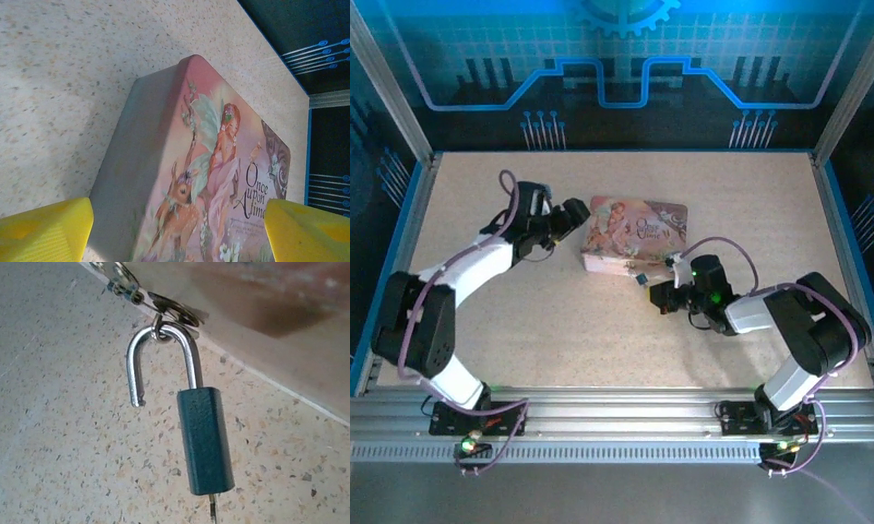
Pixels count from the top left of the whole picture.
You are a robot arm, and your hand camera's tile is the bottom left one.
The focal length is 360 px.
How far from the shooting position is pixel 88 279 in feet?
0.986

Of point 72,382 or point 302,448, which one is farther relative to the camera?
point 72,382

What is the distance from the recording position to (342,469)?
0.346ft

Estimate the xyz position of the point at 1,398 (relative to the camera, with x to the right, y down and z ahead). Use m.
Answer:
(-0.149, 0.006, 0.326)

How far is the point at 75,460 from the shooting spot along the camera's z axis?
21.1cm

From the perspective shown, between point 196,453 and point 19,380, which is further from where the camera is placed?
point 19,380

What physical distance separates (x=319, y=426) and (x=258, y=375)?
0.120ft

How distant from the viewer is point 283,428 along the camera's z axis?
12.6 cm

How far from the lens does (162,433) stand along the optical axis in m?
0.169

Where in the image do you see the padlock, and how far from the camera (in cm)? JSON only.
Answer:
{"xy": [204, 441], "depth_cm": 8.8}

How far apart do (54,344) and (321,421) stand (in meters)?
0.233

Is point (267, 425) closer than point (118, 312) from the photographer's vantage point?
Yes

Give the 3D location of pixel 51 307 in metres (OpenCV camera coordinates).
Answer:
(-0.106, -0.073, 0.330)

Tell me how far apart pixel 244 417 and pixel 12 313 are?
341 mm

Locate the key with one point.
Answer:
[214,518]

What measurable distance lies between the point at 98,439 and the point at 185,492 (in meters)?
0.076

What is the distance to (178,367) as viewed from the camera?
0.181 metres

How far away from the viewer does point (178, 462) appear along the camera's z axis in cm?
15.5

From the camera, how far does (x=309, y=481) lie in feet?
0.366
